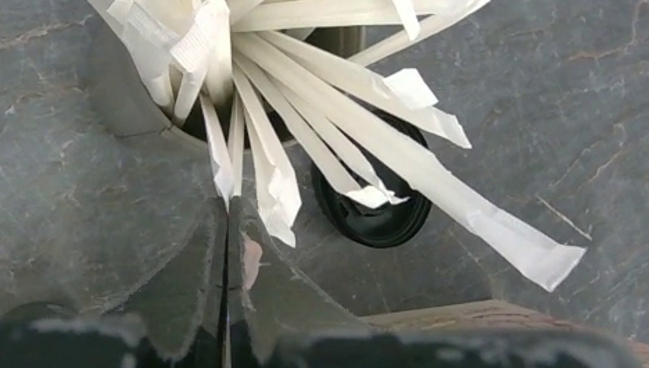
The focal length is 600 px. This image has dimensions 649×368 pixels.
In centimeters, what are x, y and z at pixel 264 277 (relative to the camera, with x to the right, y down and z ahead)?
(-1.0, 1.4, 9.5)

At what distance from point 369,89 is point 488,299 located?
0.331m

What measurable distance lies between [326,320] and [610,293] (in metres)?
0.533

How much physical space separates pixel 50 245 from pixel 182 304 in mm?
301

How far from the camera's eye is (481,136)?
48.6cm

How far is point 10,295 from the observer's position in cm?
33.6

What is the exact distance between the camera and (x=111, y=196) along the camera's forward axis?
361 millimetres

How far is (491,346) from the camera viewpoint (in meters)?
0.035

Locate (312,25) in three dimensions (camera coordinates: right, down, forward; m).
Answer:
(-0.005, -0.057, 0.213)

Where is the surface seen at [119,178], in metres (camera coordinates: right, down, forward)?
(-0.128, -0.003, 0.363)

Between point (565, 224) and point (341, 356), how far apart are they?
529 mm

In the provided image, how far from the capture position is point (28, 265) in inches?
13.40

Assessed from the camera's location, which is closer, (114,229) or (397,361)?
(397,361)

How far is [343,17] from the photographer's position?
20.6 cm

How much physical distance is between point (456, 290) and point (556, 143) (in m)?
0.150

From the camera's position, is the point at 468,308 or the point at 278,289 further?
the point at 468,308

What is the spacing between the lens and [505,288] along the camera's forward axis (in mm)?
501

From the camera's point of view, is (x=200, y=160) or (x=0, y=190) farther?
(x=200, y=160)

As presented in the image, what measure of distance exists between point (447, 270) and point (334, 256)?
9.5cm

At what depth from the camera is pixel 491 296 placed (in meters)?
0.495

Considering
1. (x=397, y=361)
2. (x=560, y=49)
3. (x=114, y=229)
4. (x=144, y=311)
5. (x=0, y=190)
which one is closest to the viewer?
(x=397, y=361)

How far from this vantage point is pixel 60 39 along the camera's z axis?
342mm

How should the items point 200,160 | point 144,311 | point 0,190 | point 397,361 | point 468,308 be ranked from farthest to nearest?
1. point 468,308
2. point 200,160
3. point 0,190
4. point 144,311
5. point 397,361
